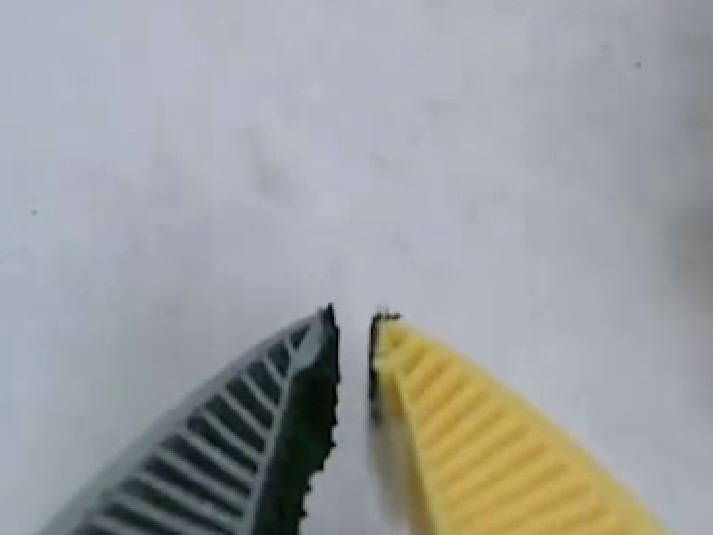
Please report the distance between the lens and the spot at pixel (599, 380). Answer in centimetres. Maybe 16.3 centimetres.
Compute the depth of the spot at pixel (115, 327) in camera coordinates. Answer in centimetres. About 21.0 centimetres from the camera.
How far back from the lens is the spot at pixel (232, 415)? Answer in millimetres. Roughly 107 millimetres.
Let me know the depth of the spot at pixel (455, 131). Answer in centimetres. The depth is 18.9 centimetres.
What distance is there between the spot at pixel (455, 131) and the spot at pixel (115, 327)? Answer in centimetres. About 9.2 centimetres, straight-line.
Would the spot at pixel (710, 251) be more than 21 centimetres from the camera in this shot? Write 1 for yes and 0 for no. 0
